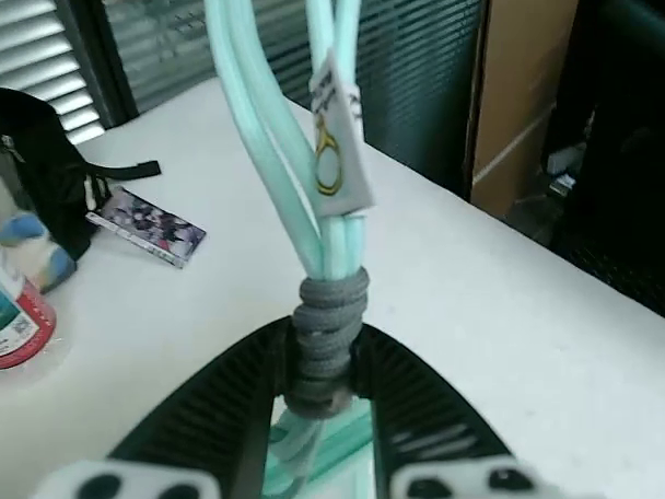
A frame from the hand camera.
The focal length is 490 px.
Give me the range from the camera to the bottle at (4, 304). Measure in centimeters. Depth: 38 centimeters.
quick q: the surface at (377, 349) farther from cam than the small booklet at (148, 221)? Nope.
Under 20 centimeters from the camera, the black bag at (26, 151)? Nope.
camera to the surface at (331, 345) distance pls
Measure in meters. It's 0.13 meters away.
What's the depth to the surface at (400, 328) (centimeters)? Maybe 46 centimeters.
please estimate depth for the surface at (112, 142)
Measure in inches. Roughly 26 inches.
